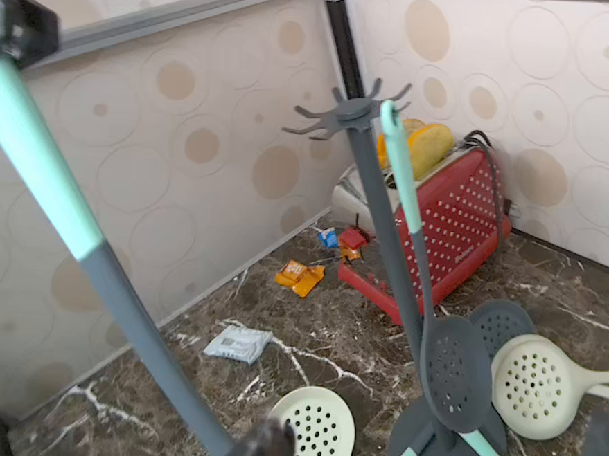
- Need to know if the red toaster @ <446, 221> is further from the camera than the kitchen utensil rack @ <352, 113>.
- Yes
